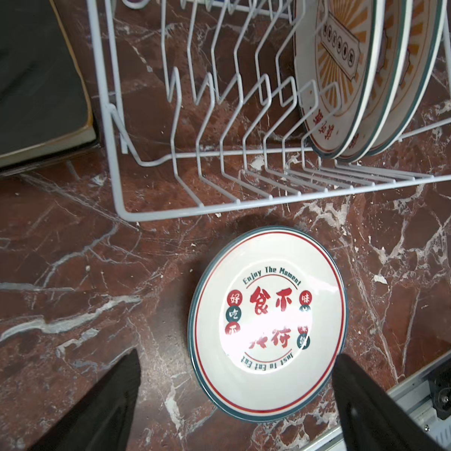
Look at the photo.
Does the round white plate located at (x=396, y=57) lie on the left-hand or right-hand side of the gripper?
right
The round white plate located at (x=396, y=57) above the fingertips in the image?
yes
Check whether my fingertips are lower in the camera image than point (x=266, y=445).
no
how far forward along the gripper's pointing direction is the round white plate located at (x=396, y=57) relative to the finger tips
12.7 cm
